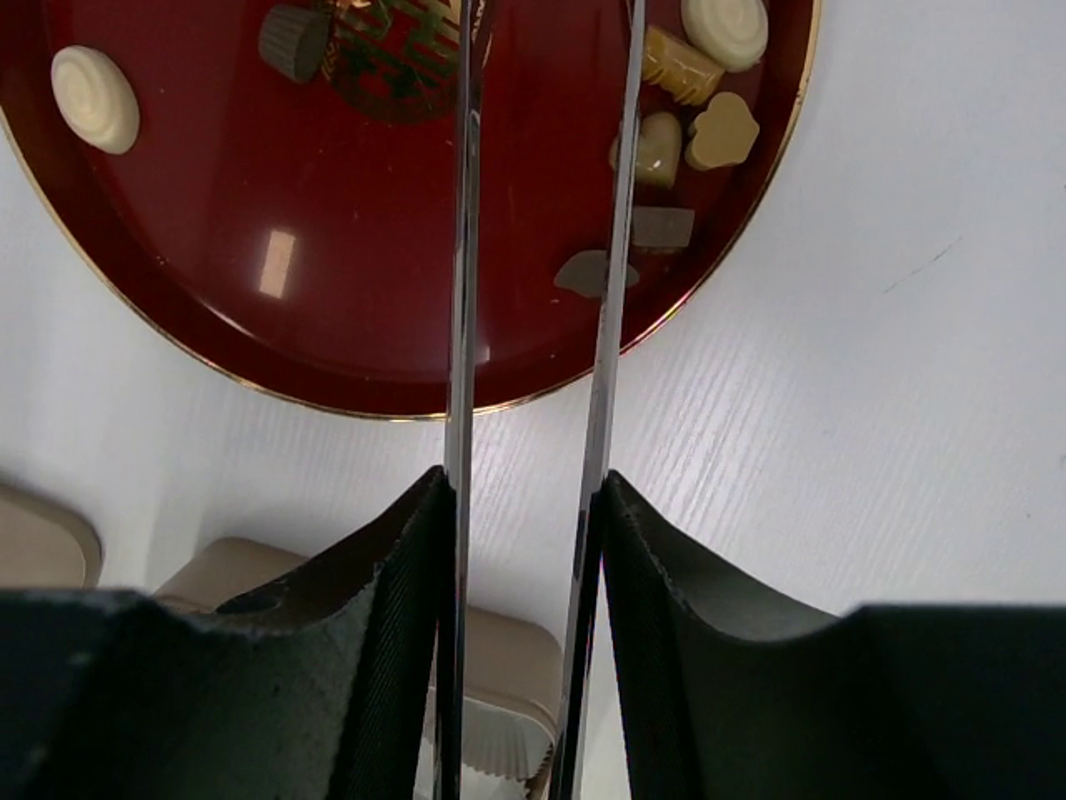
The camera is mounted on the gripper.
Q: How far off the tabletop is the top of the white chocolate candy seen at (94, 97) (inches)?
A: The top of the white chocolate candy seen at (94, 97) is 0.7 inches above the tabletop.
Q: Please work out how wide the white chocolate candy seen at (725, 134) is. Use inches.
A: The white chocolate candy seen at (725, 134) is approximately 1.1 inches in width.
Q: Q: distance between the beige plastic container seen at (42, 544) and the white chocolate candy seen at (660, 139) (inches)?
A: The vector from the beige plastic container seen at (42, 544) to the white chocolate candy seen at (660, 139) has a length of 13.0 inches.
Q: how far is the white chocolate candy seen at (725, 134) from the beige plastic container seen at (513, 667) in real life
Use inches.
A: The distance of the beige plastic container seen at (513, 667) from the white chocolate candy seen at (725, 134) is about 8.9 inches.
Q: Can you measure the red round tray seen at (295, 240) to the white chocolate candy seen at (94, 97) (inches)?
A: The direct distance between the red round tray seen at (295, 240) and the white chocolate candy seen at (94, 97) works out to 3.5 inches.
